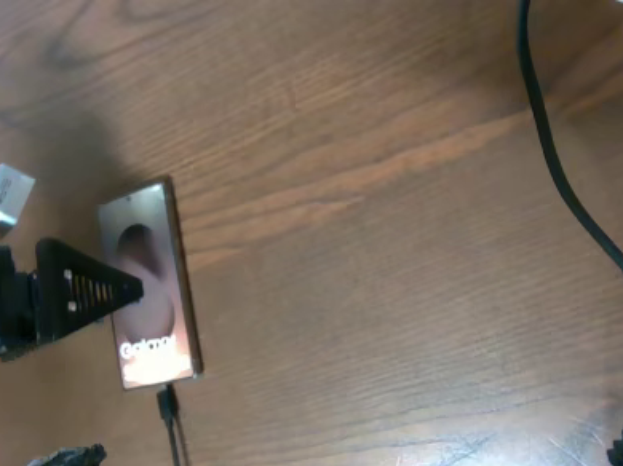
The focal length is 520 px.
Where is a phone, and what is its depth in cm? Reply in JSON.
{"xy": [152, 324], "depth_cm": 42.3}
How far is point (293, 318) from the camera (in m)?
0.389
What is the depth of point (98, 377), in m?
0.449
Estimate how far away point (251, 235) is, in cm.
40.4
